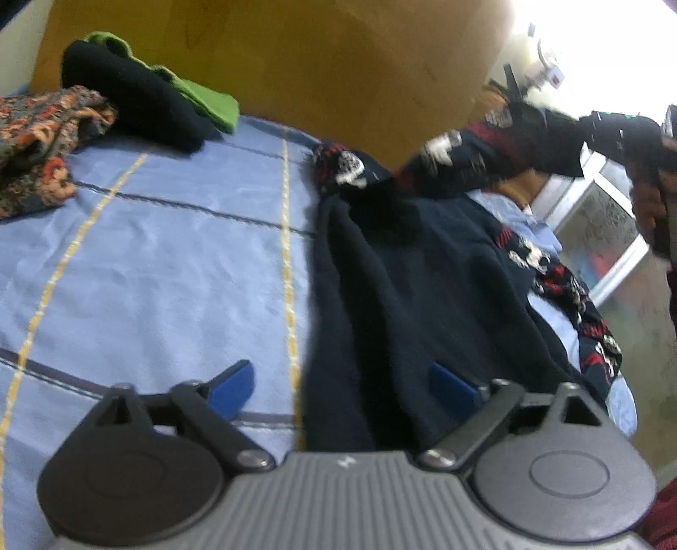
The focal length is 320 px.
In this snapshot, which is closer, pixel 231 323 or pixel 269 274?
pixel 231 323

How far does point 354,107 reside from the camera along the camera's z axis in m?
0.449

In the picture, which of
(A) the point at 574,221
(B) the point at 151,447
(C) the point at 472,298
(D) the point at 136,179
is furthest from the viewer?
(A) the point at 574,221

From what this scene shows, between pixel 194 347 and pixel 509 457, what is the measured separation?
5.96 inches

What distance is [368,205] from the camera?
1.005 feet

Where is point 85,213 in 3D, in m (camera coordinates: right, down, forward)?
(-0.190, -0.056, 0.169)

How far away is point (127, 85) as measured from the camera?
0.209 m

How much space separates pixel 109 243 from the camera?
166 millimetres

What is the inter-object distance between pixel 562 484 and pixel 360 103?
52.7 centimetres

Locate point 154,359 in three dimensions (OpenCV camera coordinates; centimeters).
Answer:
(-9.7, 3.5, 13.7)

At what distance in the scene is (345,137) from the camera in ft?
1.581

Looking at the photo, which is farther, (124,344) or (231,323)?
(231,323)

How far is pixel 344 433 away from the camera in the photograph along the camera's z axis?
0.151m

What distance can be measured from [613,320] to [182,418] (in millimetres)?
769

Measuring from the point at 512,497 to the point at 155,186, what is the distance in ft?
0.966

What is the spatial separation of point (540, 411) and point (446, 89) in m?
0.549

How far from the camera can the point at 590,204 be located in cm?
59.8

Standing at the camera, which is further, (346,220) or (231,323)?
(346,220)

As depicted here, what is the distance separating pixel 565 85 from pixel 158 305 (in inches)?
32.07

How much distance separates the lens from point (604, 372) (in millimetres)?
283

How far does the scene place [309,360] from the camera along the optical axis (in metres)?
0.180

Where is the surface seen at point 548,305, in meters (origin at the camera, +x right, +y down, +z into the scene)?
(0.299, 0.024, 0.395)

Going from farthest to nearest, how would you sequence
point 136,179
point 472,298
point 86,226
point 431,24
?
point 431,24
point 472,298
point 136,179
point 86,226
